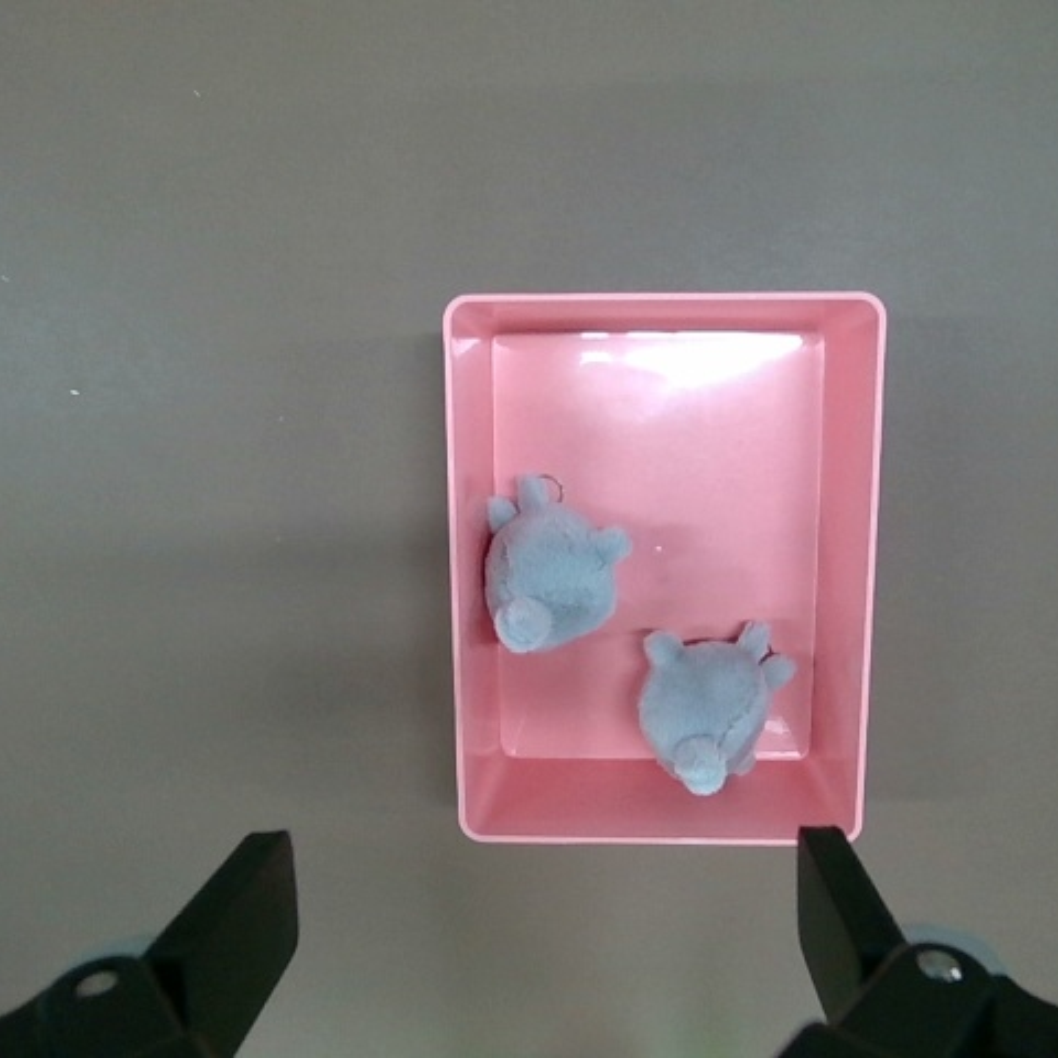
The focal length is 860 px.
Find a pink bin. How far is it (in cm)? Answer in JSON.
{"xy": [708, 424], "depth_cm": 56.8}
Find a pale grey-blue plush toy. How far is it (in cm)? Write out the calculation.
Pixel: (708, 693)
Opposite edges: (717, 642), (717, 790)
Size in pixels = 790 - 642 = 148 px
Physical size ≈ 9.6 cm
Depth = focal length · physical size / size in pixels = 860 · 9.6 / 148 = 55.8 cm
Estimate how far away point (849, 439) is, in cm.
51.2
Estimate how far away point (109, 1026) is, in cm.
9.6
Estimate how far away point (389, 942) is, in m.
0.64
